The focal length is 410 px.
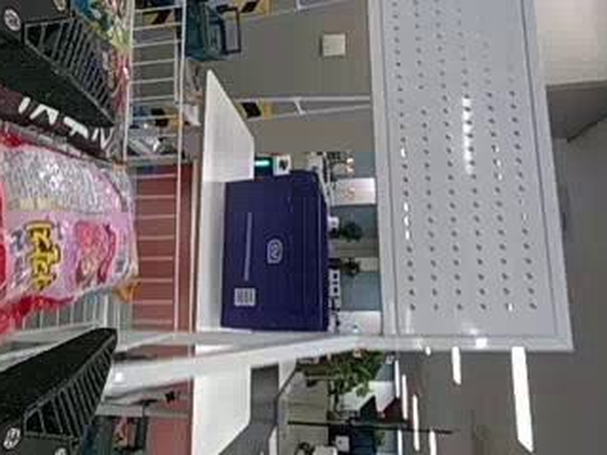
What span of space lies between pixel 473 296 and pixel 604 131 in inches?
103.28

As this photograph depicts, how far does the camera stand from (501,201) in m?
0.466

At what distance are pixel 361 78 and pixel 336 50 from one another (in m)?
0.224

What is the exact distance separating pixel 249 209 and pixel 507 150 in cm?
99.6

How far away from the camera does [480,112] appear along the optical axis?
48.4cm

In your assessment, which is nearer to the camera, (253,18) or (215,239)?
(215,239)

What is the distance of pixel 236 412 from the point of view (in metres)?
1.432

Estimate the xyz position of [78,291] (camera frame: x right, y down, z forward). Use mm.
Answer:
(-222, 62, 390)

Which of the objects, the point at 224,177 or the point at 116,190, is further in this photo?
the point at 224,177

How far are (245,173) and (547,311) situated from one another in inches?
53.31

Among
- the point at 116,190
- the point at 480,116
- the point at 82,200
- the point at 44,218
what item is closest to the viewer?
the point at 44,218

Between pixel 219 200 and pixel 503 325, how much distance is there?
106.8cm

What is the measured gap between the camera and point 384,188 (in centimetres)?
47.8

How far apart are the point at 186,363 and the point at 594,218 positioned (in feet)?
9.620

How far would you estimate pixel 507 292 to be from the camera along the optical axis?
452 millimetres

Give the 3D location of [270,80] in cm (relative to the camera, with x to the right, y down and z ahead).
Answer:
(-19.7, -84.9, 236.1)

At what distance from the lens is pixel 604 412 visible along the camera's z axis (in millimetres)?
2475

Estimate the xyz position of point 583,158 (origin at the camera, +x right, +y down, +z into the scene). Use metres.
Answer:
(1.755, -0.438, 2.691)

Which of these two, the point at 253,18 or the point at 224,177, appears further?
the point at 253,18

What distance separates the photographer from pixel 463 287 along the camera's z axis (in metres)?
0.456

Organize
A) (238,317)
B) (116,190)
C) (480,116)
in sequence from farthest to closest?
(238,317), (480,116), (116,190)

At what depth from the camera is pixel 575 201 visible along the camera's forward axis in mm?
2771

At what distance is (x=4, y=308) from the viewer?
1.019 feet
